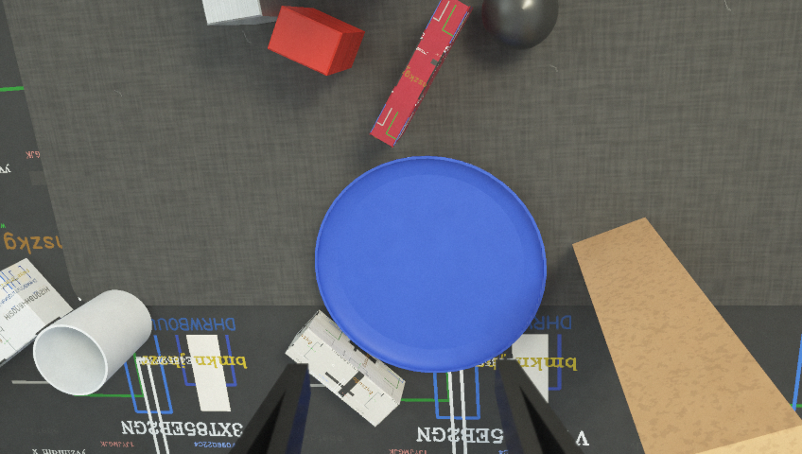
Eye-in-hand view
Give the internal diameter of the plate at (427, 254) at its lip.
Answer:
143 mm
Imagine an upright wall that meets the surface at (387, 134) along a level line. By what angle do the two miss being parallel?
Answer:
90 degrees
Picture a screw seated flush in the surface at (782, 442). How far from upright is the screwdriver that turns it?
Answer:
0 degrees
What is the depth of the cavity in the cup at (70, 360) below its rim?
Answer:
54 mm
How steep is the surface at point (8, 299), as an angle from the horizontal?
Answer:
0 degrees
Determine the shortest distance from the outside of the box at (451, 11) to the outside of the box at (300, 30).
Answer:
32 mm
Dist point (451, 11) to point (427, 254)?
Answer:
153 mm
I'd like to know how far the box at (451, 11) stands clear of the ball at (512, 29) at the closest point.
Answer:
5 mm
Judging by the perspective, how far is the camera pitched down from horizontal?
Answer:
70 degrees
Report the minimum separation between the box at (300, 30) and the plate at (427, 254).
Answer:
59 mm
